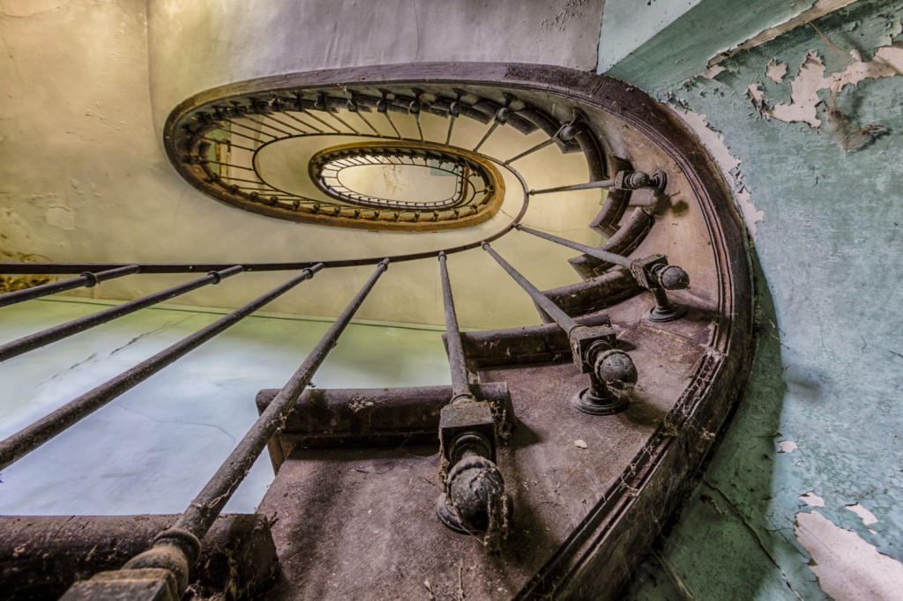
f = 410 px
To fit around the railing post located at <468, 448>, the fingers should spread 0.07 meters.
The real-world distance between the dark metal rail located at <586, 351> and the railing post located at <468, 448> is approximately 0.28 meters.
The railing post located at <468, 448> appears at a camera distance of 0.51 meters.
